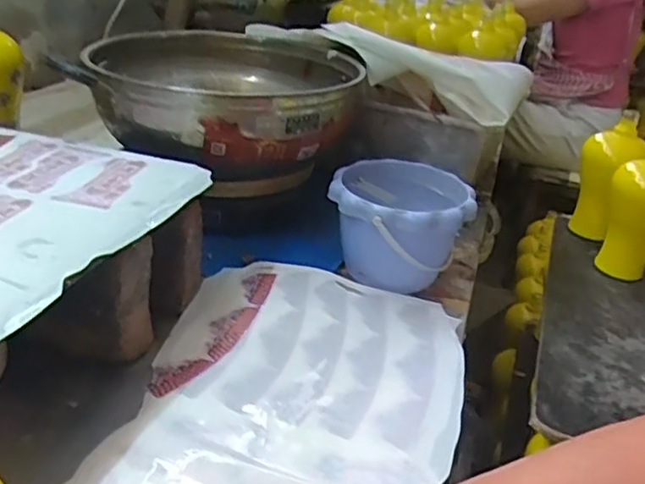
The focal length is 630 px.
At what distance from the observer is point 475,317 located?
1.097m

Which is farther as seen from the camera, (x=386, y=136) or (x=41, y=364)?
(x=386, y=136)

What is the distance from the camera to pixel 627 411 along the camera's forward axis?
707 millimetres

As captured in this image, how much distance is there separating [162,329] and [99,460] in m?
0.169

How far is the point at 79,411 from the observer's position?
514 millimetres

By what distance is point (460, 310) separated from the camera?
0.718 meters

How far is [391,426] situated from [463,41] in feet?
4.697

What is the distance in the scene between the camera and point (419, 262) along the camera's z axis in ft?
2.236

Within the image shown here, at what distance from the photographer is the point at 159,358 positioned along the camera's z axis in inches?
22.83

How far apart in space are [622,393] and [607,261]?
1.121 feet

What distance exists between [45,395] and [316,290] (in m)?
0.292

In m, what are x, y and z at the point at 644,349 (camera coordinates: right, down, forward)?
(0.419, 0.139, 0.825)

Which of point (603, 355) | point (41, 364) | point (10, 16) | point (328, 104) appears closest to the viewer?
point (41, 364)

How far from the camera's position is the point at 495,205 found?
258.4cm

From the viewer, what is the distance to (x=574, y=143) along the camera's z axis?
2.496 meters

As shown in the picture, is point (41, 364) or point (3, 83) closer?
point (41, 364)

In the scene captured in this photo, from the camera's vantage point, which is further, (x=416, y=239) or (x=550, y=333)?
(x=550, y=333)

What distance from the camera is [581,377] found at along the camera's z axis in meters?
0.747

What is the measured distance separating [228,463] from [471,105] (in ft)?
2.153

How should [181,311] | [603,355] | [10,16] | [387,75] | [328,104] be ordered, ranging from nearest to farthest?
[181,311]
[328,104]
[603,355]
[387,75]
[10,16]

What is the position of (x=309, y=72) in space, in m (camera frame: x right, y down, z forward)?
(-0.020, -0.257, 0.958)

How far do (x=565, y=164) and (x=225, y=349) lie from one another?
2256 mm

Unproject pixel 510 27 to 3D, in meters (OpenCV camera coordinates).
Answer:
(0.603, -0.687, 2.029)
